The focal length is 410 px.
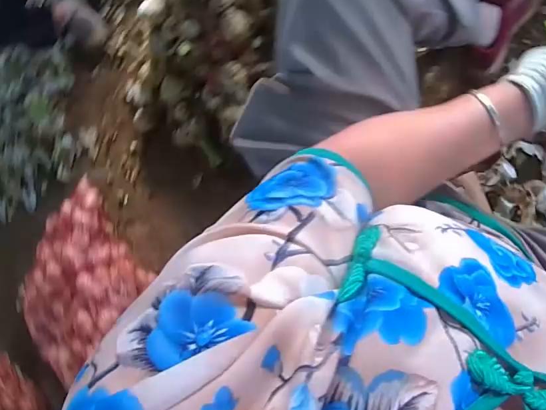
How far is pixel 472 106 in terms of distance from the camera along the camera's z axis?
30.0cm

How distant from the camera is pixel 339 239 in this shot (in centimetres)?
23.2

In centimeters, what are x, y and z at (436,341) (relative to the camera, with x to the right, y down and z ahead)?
(6.8, 6.2, 16.2)

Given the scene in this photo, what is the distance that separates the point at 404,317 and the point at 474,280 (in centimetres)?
5.4

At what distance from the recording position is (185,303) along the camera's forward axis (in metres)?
0.17

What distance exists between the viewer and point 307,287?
19.1cm

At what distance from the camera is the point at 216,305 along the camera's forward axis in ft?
0.56

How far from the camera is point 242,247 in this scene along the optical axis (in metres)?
0.21

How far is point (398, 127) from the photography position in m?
0.30

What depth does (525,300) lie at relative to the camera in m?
0.20

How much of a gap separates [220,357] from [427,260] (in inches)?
4.67

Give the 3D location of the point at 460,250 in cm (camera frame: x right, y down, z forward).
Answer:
(10.2, 2.7, 20.8)

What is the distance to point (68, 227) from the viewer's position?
2.692 ft

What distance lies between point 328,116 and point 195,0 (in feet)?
1.29

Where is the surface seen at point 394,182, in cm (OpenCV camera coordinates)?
(9.5, -1.7, 31.1)
